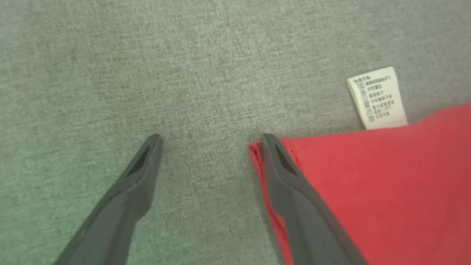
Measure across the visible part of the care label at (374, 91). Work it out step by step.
Real size ≈ 2.9 cm
Edges: (370, 71), (383, 127)
Size in the image = sqrt((383 - 370)^2 + (127 - 71)^2) = 57 px
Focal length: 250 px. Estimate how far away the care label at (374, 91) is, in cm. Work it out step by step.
Depth = focal length * real size / size in the image = 250 * 2.9 / 57 = 12.7 cm
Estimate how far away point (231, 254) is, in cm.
10.5
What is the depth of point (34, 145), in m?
0.092
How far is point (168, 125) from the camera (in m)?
0.101
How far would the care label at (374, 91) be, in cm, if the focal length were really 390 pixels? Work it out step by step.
Depth = focal length * real size / size in the image = 390 * 2.9 / 57 = 19.8 cm
